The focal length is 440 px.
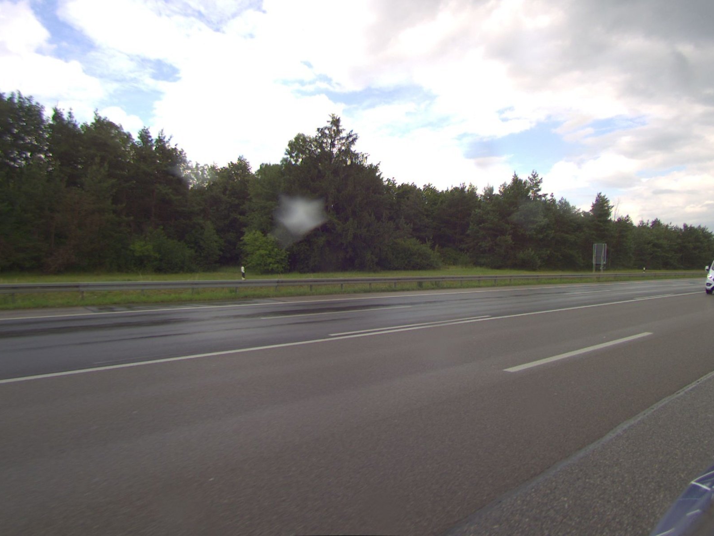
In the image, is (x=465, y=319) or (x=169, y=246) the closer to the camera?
(x=465, y=319)

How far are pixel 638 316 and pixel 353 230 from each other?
81.2 ft

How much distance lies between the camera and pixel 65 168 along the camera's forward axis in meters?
33.5

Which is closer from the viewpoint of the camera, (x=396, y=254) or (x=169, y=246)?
(x=169, y=246)

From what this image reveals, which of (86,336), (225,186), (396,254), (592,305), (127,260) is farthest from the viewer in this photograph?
(225,186)

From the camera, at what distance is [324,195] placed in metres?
37.0

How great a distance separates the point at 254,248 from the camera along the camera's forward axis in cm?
3474

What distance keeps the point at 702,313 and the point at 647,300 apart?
15.2 feet

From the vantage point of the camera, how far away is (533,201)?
53.4m

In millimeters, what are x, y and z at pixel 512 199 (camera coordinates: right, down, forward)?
(19225, -8166, 55028)

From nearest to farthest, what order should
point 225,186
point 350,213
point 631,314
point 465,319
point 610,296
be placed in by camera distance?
point 465,319 < point 631,314 < point 610,296 < point 350,213 < point 225,186

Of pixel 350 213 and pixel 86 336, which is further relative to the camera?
pixel 350 213

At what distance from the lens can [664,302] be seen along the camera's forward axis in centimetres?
1797

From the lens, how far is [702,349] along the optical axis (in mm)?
7958

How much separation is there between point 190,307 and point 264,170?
85.4 ft

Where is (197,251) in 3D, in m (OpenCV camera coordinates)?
(-13.90, -1.37, 38.32)

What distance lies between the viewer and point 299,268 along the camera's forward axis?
36.3 metres

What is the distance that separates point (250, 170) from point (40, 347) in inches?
1325

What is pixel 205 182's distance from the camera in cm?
5407

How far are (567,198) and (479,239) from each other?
18.4 meters

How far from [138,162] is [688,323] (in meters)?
39.8

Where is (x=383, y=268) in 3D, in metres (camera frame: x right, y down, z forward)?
(2.36, 0.03, 40.00)

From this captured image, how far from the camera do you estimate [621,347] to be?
8.08 meters
